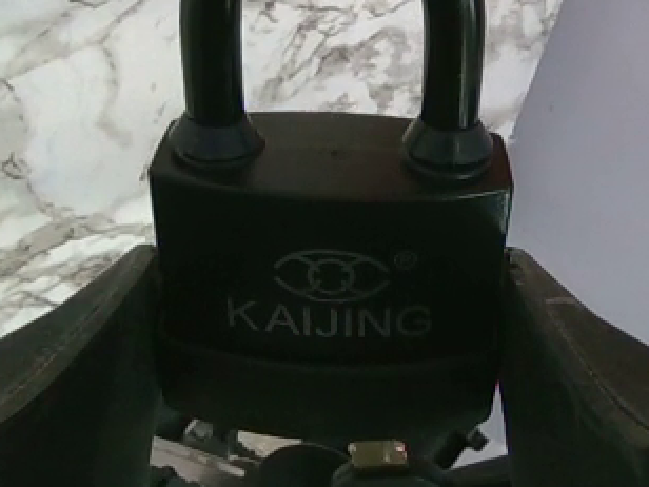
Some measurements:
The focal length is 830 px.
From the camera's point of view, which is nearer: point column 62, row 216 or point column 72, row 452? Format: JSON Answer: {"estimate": "point column 72, row 452"}
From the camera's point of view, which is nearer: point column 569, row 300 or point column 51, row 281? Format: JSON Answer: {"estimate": "point column 569, row 300"}
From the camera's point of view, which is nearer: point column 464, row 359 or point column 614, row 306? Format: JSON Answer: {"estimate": "point column 464, row 359"}
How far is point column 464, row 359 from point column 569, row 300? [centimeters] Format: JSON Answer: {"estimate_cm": 2.0}
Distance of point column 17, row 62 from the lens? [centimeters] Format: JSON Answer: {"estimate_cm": 29.3}
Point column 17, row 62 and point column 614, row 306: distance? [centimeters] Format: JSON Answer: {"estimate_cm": 59.9}
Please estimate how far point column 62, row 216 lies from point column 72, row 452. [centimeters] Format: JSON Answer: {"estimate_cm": 26.9}
